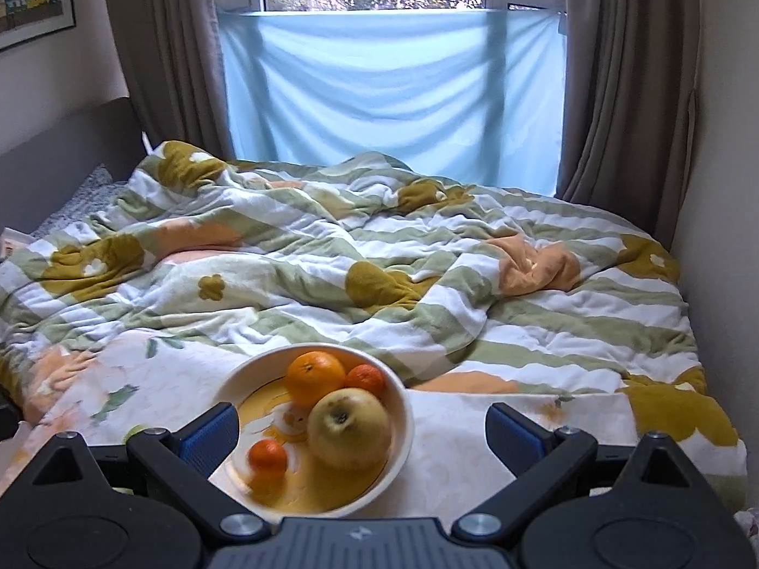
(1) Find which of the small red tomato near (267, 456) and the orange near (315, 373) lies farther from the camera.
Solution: orange
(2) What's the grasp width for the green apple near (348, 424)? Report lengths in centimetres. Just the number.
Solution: 6.9
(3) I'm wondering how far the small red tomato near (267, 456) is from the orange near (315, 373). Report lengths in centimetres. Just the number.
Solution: 9.0
